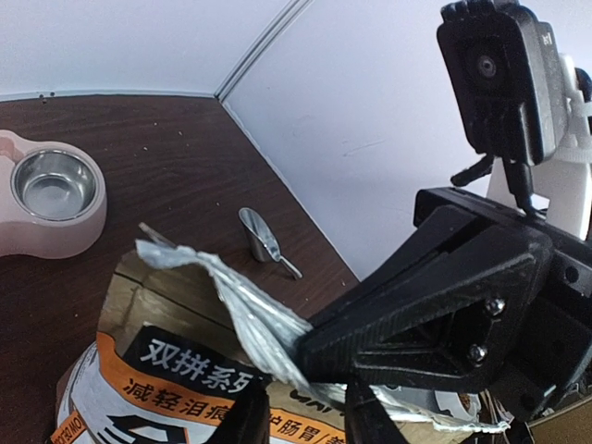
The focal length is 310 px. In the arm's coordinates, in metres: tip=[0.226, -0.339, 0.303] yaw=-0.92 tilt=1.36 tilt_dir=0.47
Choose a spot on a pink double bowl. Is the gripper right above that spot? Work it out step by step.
Pink double bowl: pixel (52, 184)
Spot straight below the gripper: (307, 392)
Error right in the picture ≈ -0.219 m
Error up in the picture ≈ 0.241 m
Picture right, in the arm's axes = (cos(yaw), sin(yaw)) = (cos(-0.92), sin(-0.92)) = (0.606, -0.796)
Picture up, in the arm's axes = (-sin(yaw), cos(yaw)) = (0.796, 0.606)
Move = error right · picture right + error up · picture up = -0.219 · (0.606, -0.796) + 0.241 · (0.796, 0.606) = (0.059, 0.320) m
Goal = tip + move = (0.226, -0.339) + (0.059, 0.320) = (0.285, -0.019) m
Distance to move = √(0.059² + 0.320²) = 0.325 m
Lined up (within 0.02 m)? 0.325 ≥ 0.02, so no
